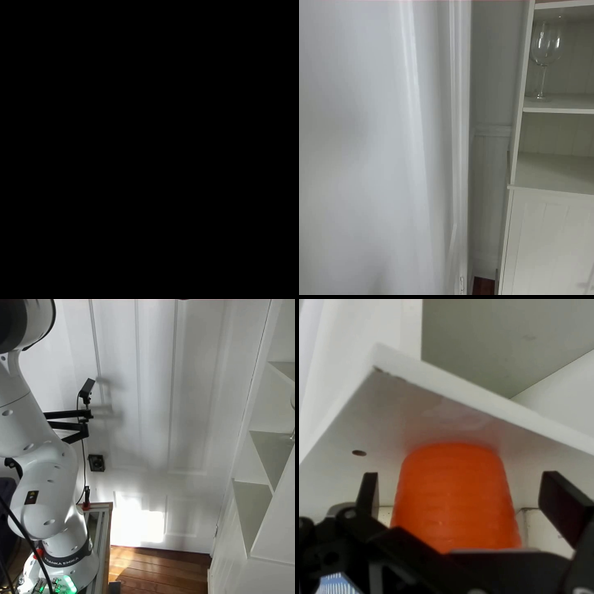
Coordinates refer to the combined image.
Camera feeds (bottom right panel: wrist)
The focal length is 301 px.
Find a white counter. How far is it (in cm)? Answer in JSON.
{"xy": [383, 425], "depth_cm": 14.1}
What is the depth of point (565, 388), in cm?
47.7
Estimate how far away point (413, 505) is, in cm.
14.7
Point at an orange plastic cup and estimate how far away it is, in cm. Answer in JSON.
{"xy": [453, 495], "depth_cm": 14.0}
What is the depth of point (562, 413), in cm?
47.3
